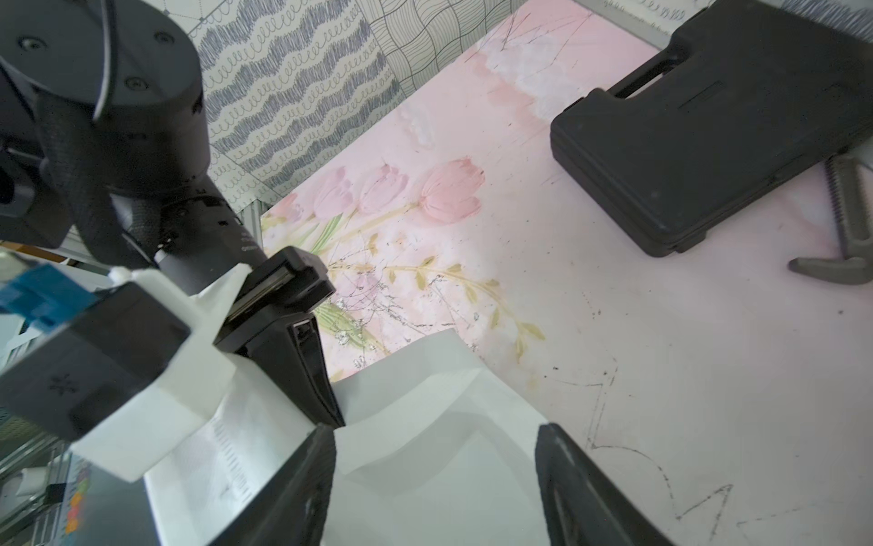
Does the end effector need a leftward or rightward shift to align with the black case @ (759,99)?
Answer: I'd say right.
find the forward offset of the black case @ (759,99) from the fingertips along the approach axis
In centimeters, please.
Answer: 25.7 cm in the pointing direction.
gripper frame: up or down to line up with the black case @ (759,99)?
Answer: The gripper should go up.
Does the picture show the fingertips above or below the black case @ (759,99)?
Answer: The fingertips appear below the black case @ (759,99) in the picture.
